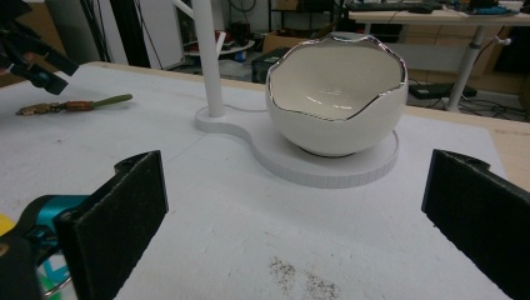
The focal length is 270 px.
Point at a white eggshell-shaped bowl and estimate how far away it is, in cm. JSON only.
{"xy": [338, 99], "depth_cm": 31.3}
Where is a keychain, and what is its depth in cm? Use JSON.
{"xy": [75, 105], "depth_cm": 41.3}
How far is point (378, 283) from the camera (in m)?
0.18
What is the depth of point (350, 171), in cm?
25.8
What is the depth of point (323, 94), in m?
0.32
